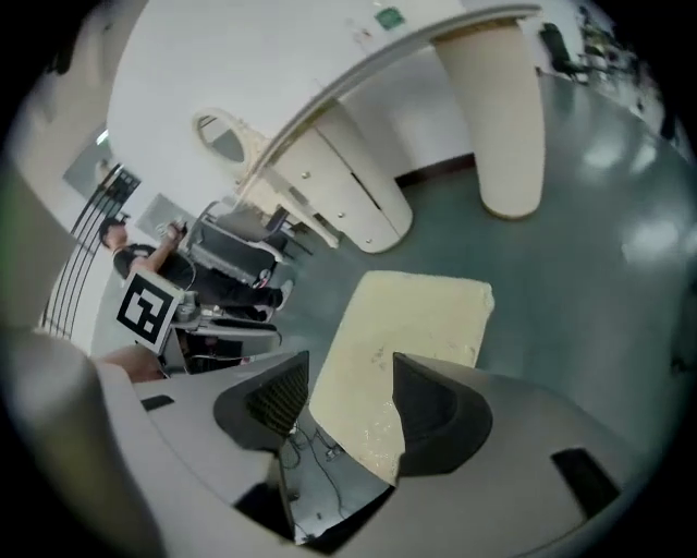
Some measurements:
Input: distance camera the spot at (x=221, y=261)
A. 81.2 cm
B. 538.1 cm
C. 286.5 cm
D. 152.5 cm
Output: D
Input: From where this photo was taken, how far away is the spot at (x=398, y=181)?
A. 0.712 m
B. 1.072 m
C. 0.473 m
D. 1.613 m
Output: B
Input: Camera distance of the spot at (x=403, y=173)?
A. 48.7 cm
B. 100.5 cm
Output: B
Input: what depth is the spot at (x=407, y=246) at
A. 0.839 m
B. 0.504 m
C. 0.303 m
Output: A
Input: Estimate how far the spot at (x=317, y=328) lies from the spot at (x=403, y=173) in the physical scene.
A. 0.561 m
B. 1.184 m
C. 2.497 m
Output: B
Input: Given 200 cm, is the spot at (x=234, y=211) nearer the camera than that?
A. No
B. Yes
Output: B
